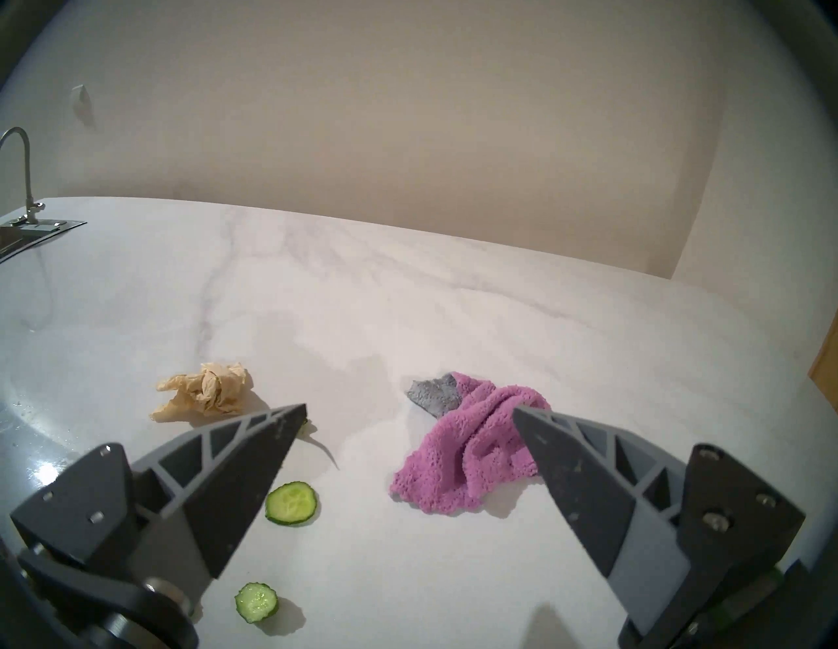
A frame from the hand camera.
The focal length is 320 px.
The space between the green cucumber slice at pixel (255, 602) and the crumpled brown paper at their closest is 12.7cm.
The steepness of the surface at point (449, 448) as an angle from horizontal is 42 deg.
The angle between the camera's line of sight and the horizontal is 30 deg.
